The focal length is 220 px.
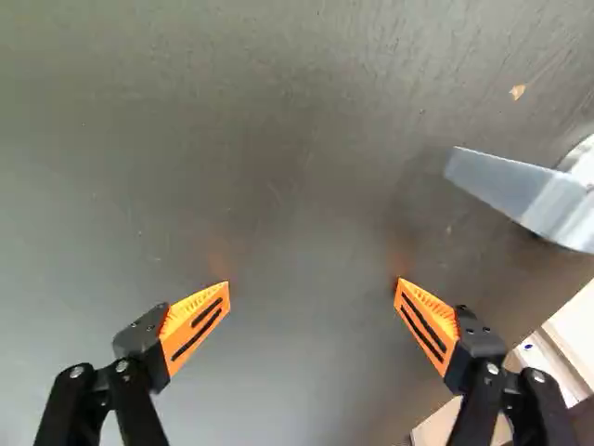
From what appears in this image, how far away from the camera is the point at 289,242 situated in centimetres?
16.1

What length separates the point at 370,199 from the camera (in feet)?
0.47

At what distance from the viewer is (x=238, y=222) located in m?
0.15

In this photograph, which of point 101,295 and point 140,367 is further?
point 101,295

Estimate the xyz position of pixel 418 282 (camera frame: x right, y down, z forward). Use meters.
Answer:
(0.096, 0.042, 0.185)

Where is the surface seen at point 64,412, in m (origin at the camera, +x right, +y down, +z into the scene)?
(-0.091, 0.068, 0.079)

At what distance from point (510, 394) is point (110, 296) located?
26.0cm

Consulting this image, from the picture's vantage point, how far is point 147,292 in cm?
17.5

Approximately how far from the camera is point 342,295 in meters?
0.19

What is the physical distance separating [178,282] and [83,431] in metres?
0.10

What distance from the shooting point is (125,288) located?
6.77 inches

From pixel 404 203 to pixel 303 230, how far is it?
7.0 cm

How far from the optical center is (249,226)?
152mm

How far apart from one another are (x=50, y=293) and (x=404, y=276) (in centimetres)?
28.8

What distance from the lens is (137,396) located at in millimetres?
87

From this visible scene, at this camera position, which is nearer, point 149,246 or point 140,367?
point 140,367

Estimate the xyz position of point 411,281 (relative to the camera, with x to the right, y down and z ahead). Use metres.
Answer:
(0.090, 0.041, 0.184)

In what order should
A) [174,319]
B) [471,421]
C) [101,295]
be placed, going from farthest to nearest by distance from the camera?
[101,295], [174,319], [471,421]

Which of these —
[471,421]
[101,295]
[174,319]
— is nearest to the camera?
[471,421]

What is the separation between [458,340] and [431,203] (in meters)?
0.08

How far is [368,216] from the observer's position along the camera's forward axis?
0.500 ft

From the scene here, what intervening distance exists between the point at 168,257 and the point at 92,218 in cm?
5.2

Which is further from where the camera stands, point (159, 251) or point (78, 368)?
point (159, 251)
